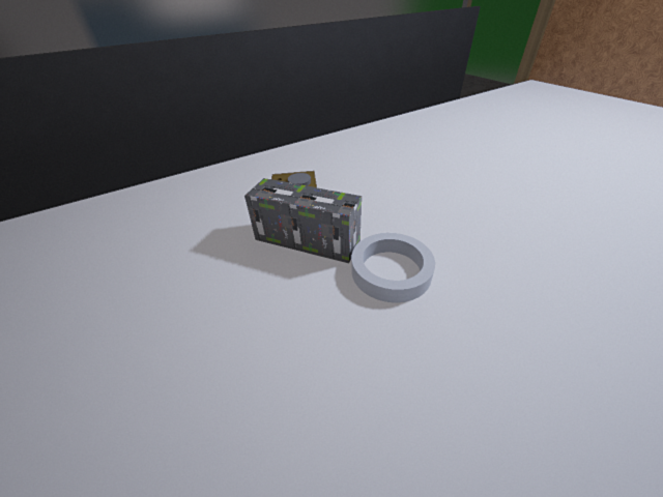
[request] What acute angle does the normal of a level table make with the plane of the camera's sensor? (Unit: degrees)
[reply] approx. 41°
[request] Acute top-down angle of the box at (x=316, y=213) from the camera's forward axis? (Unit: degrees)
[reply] approx. 67°
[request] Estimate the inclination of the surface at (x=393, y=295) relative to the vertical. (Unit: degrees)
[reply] approx. 0°
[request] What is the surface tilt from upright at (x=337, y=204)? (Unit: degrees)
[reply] approx. 90°
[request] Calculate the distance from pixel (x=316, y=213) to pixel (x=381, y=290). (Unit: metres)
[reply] approx. 0.122 m
